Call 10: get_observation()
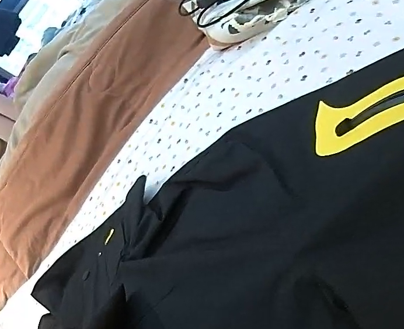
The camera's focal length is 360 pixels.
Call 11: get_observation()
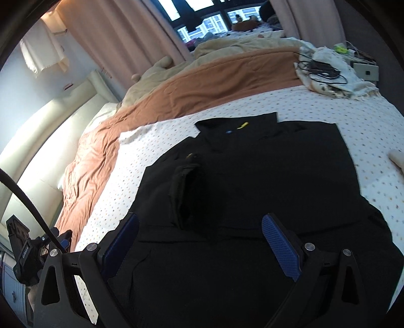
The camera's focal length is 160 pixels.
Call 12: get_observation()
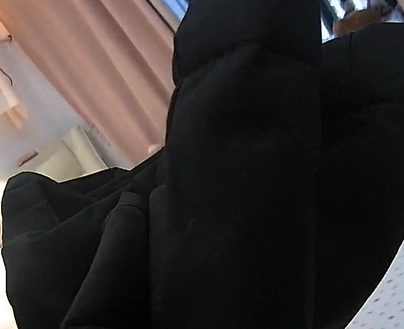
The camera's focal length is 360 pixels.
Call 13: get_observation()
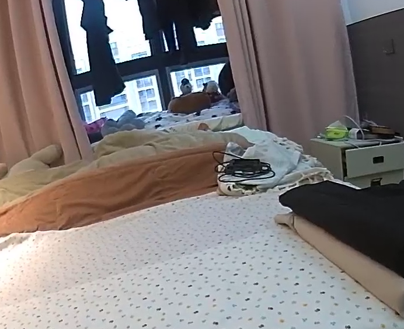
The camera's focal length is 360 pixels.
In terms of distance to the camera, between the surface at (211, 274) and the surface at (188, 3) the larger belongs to the surface at (188, 3).
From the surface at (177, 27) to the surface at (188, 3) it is 19.8 cm.
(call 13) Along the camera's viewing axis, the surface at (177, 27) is 255.2 cm out.
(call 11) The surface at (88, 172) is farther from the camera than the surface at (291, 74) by 23.1 cm.
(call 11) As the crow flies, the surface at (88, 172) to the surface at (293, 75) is 106.0 cm.
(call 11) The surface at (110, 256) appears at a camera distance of 6.4 cm.
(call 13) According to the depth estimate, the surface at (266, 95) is 221.8 cm from the camera.
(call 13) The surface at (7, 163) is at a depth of 197.1 cm.
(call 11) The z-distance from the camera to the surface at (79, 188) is 65.1 cm.
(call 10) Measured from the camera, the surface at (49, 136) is 63.6 cm away.
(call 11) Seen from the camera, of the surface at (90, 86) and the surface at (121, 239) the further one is the surface at (90, 86).
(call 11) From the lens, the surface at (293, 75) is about 46.1 cm away.
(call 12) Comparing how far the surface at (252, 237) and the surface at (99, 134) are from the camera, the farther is the surface at (99, 134).
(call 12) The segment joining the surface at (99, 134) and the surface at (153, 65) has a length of 56.4 cm.
